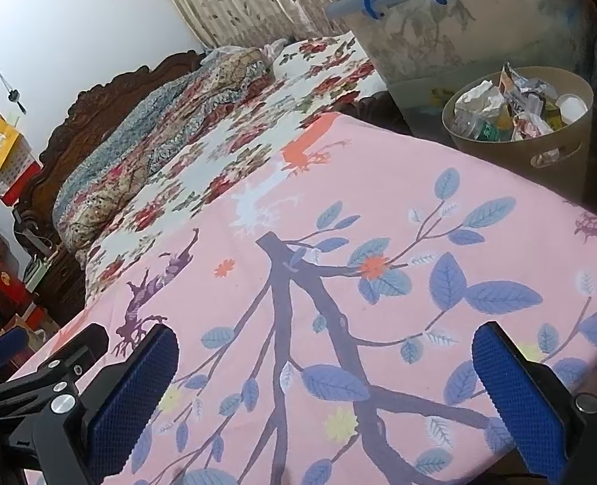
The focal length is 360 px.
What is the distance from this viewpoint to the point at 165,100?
201.1 centimetres

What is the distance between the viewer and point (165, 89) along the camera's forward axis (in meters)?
2.11

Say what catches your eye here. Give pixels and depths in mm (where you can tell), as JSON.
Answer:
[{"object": "wastebasket", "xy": [524, 136], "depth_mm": 349}, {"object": "white wall", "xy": [31, 1]}]

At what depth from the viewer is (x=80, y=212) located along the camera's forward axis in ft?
4.68

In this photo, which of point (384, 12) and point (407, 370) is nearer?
point (407, 370)

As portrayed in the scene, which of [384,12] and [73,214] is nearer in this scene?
[384,12]

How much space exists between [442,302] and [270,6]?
1.88 m

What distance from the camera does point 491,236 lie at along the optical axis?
255 millimetres

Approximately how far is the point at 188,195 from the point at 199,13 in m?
1.83

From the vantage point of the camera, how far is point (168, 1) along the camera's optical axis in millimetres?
2143

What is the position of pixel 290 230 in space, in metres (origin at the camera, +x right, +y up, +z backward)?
(-0.009, 0.014, -0.424)

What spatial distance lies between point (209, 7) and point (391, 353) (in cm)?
243.8

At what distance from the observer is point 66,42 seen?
1.85 metres

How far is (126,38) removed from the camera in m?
2.08

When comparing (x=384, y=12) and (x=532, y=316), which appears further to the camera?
(x=384, y=12)

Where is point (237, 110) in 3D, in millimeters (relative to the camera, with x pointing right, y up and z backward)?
(-286, 598, -1561)

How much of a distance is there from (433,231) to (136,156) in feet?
5.95

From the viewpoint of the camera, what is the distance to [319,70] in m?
1.28
